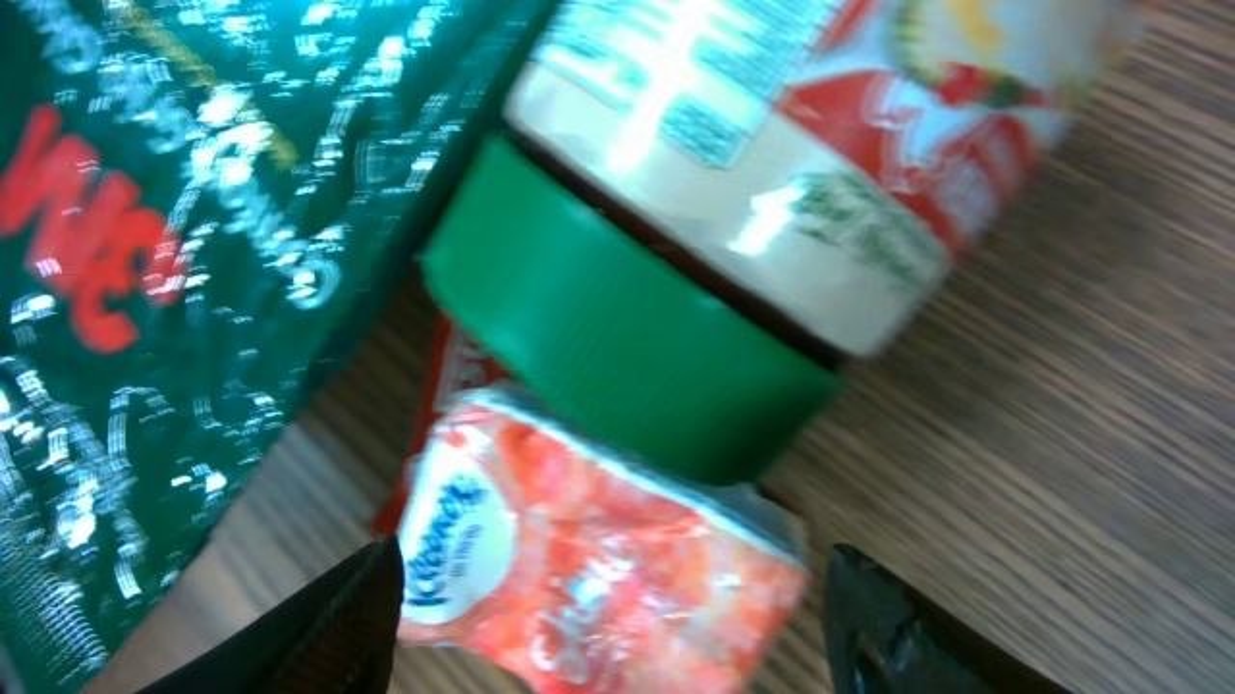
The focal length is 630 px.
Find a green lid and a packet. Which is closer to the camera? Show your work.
Green lid: at (658, 373), depth ≈ 7.6 cm
Packet: at (610, 575), depth ≈ 11.5 cm
Depths: 7.6 < 11.5
Closer: green lid
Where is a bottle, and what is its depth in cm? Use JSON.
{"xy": [774, 151], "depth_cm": 6.8}
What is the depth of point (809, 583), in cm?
12.8
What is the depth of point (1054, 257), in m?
0.112
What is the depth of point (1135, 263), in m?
0.108
